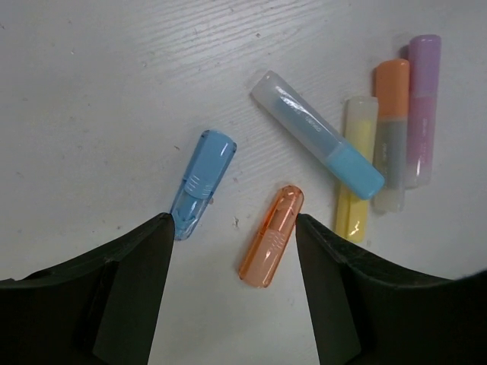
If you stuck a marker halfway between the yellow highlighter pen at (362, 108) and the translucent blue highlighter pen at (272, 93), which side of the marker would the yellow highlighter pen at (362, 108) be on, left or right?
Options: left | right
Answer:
right
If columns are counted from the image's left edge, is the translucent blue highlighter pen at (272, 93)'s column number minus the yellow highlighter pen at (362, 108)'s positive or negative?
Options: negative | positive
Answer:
negative
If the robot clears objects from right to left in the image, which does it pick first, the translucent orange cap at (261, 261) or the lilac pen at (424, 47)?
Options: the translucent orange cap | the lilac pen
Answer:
the lilac pen
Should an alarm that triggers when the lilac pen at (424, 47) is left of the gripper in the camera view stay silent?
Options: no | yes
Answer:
yes
